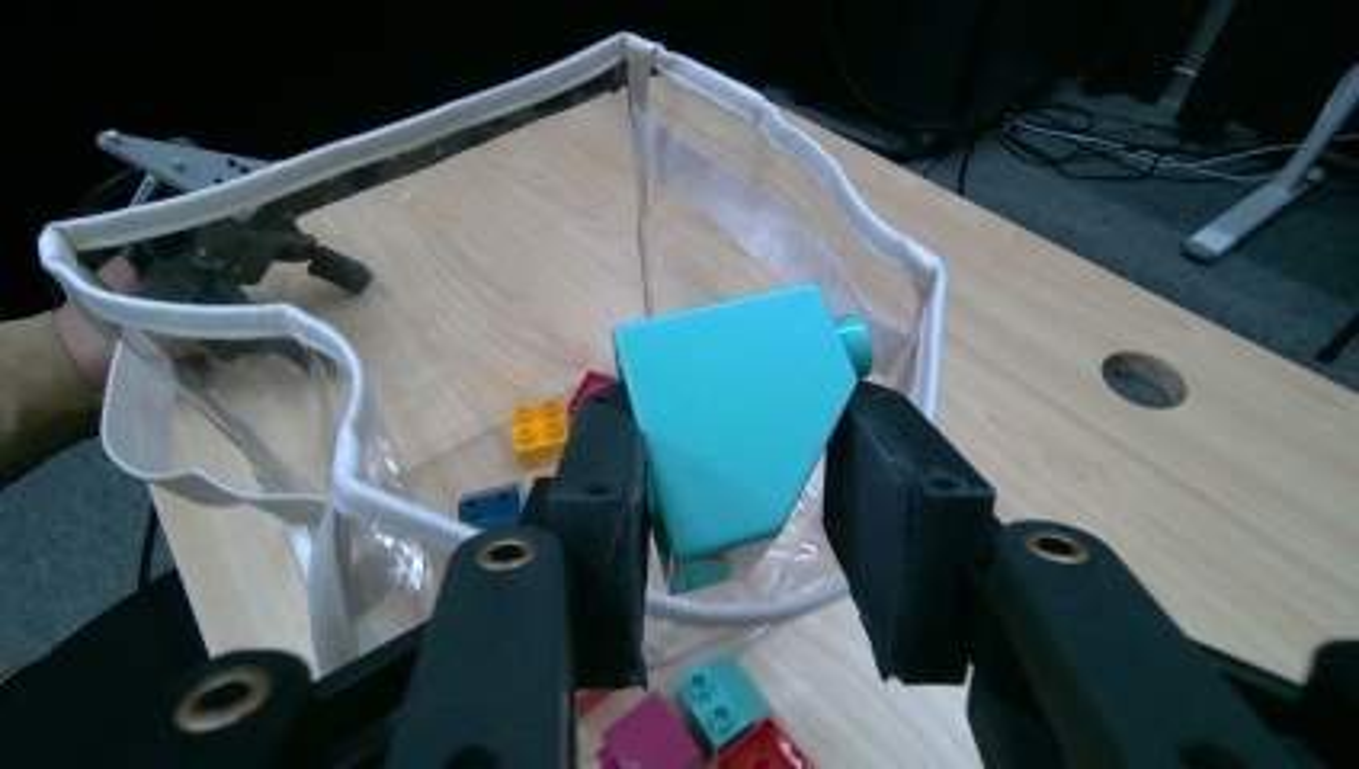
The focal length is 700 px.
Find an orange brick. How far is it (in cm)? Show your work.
Location: (540, 430)
Edge pixels: (535, 405), (545, 462)
Size in pixels = √((545 - 535)² + (462 - 405)²) = 58 px
Real size ≈ 3.5 cm
Depth = focal length × real size / size in pixels = 700 × 3.5 / 58 = 42.2 cm
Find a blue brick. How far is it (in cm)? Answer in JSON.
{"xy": [488, 504], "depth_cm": 35.8}
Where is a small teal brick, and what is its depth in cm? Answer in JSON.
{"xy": [716, 700], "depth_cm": 29.1}
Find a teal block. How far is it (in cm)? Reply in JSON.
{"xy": [735, 418], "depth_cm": 9.5}
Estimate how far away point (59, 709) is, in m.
0.406
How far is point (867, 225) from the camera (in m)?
0.220
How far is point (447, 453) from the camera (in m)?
0.415
